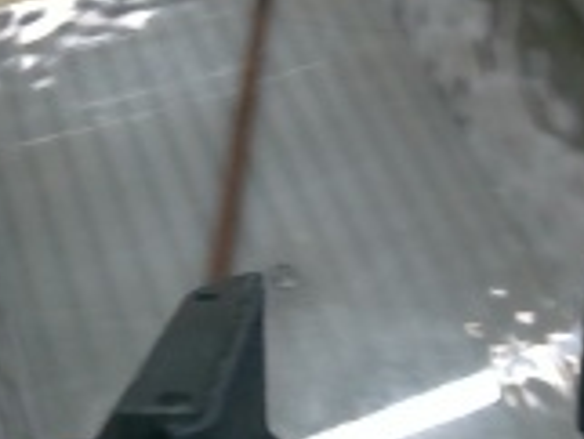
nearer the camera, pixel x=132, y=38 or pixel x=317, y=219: Pixel x=317, y=219.
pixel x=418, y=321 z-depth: 21.9 centimeters.
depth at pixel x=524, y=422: 20.4 centimeters.
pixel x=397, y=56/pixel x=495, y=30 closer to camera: Pixel x=495, y=30.
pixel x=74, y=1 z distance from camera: 27.9 centimeters.
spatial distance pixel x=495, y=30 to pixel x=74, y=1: 14.4 centimeters.
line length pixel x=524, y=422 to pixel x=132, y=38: 17.5 centimeters.
